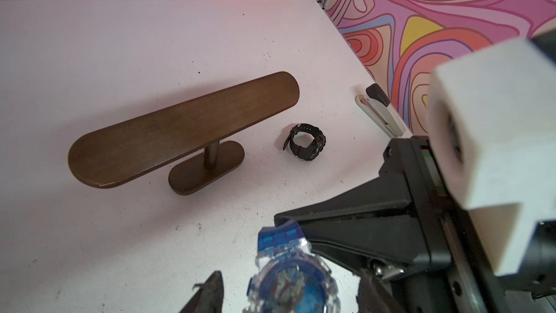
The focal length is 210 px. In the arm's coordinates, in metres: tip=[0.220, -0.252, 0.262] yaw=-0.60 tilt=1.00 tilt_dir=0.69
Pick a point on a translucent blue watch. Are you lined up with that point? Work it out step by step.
Translucent blue watch: at (291, 299)
Going straight down, the gripper lands at: (289, 282)
Offset right in the picture ≈ 0.000 m
Offset up in the picture ≈ -0.006 m
Picture right, in the arm's axes = (cos(yaw), sin(yaw)) = (cos(-0.60), sin(-0.60)) = (0.825, -0.565)
Picture up, in the arm's axes = (-sin(yaw), cos(yaw)) = (0.565, 0.825)
Move = offset right * picture right + offset up * picture up = 0.000 * (0.825, -0.565) + (-0.006) * (0.565, 0.825) = (-0.003, -0.005) m
Goal = tip + move = (0.220, -0.252) + (-0.003, -0.005) = (0.217, -0.257) m
Distance to move = sqrt((-0.003)^2 + (-0.005)^2) = 0.006 m
Lined up (within 0.02 m)? 0.006 < 0.02, so yes
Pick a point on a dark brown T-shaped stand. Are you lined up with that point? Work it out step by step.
Dark brown T-shaped stand: at (183, 129)
Going straight down, the gripper lands at: (289, 282)
Offset right in the picture ≈ -0.072 m
Offset up in the picture ≈ 0.124 m
Picture right, in the arm's axes = (cos(yaw), sin(yaw)) = (cos(-0.60), sin(-0.60)) = (0.825, -0.565)
Picture up, in the arm's axes = (-sin(yaw), cos(yaw)) = (0.565, 0.825)
Move = offset right * picture right + offset up * picture up = -0.072 * (0.825, -0.565) + 0.124 * (0.565, 0.825) = (0.011, 0.143) m
Goal = tip + move = (0.220, -0.252) + (0.011, 0.143) = (0.231, -0.109) m
Distance to move = sqrt(0.011^2 + 0.143^2) = 0.143 m
Lined up (within 0.02 m)? 0.143 >= 0.02, so no
